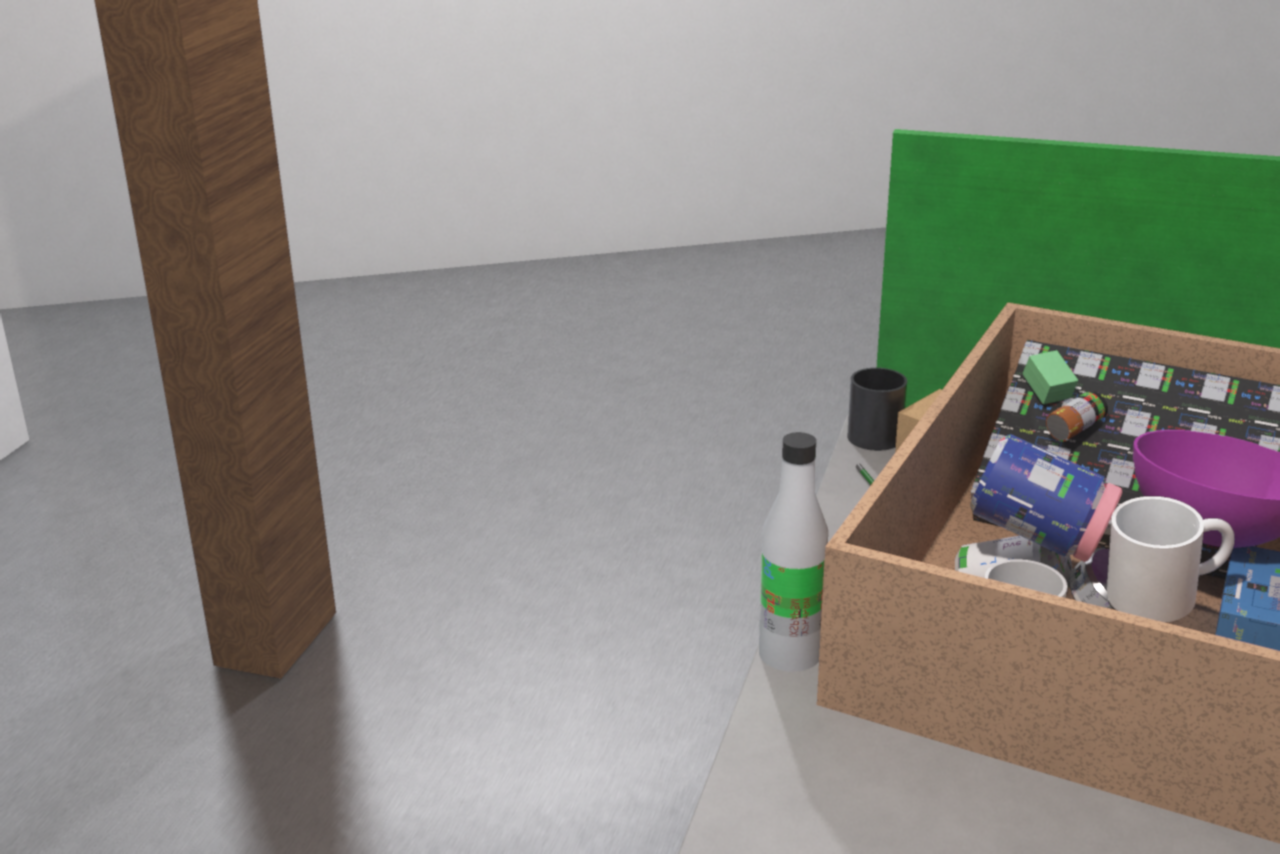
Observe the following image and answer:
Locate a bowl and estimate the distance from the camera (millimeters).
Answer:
(1217, 471), 1506 millimeters

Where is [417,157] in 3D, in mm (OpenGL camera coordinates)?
(-670, 812, -4413)

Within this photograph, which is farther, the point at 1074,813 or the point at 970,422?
the point at 970,422

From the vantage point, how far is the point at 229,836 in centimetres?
236.5

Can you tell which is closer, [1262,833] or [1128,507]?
[1262,833]

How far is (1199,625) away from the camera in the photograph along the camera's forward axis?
56.37 inches

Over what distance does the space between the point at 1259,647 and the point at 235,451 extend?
1.822 m

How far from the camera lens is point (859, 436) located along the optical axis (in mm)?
1763

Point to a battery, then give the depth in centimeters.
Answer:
(1076,415), 154.9 centimeters

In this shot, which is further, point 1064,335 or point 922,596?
point 1064,335

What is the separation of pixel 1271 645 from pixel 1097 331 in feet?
1.532

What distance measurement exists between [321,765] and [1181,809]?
166.9 cm

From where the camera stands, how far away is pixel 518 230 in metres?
4.591

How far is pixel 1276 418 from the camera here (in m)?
1.542

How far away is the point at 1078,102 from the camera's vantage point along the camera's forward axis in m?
4.833

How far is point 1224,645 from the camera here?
1123 millimetres

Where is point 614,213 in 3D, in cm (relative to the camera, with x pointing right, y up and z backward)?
(-8.1, 67.6, -463.8)

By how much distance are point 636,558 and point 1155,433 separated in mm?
1705

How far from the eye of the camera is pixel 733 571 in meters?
3.040
